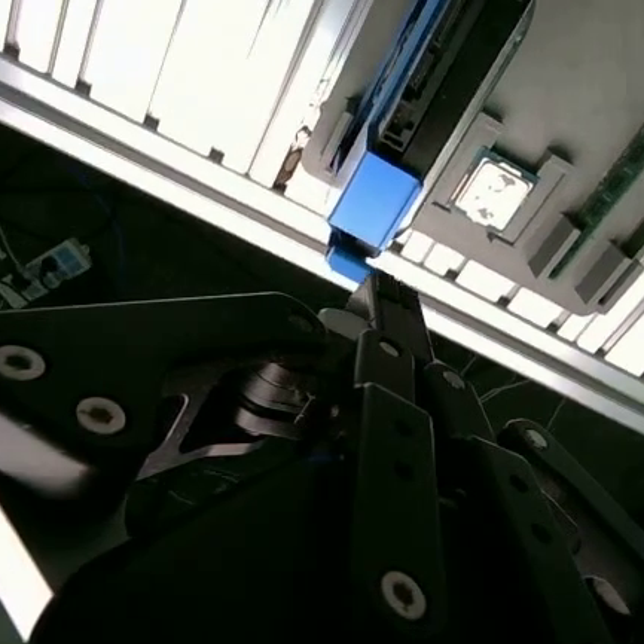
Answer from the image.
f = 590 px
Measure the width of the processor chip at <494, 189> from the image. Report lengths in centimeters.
Approx. 3.5 cm
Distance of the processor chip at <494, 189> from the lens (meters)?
Approx. 0.323 m
